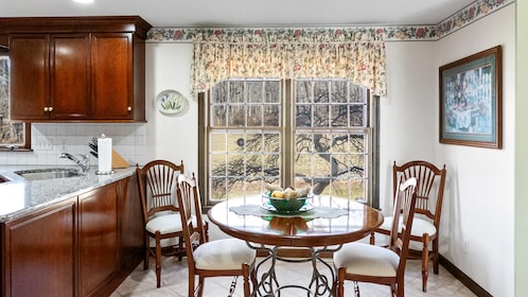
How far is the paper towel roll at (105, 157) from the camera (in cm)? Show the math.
Endpoints: (104, 135), (104, 174)
Physical span ≈ 33.6 cm
Span in pixels = 174 - 135 = 39 px
Focal length ≈ 370 px
Distance from the camera = focal length × physical span / span in pixels = 370 × 33.6 / 39 = 318.8 cm
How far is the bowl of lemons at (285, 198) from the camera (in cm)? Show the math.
Endpoints: (266, 193), (309, 193)
Physical span ≈ 29.0 cm
Span in pixels = 309 - 266 = 43 px
Distance from the camera = focal length × physical span / span in pixels = 370 × 29.0 / 43 = 249.5 cm
